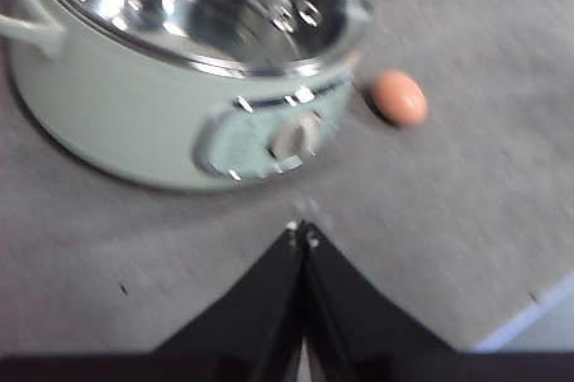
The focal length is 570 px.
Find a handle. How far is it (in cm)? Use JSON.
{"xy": [41, 32], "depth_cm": 31.6}
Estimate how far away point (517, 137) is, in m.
0.608
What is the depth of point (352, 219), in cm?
45.9
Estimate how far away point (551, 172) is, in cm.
58.8
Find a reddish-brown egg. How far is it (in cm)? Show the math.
Location: (398, 95)
Opposite edges: (377, 77), (422, 121)
Apparent size = √((422 − 377)² + (121 − 77)²) = 63 px
True size ≈ 6.1 cm
Depth = focal length × true size / apparent size = 570 × 6.1 / 63 = 55.2 cm
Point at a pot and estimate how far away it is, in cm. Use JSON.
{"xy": [145, 72], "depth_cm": 31.6}
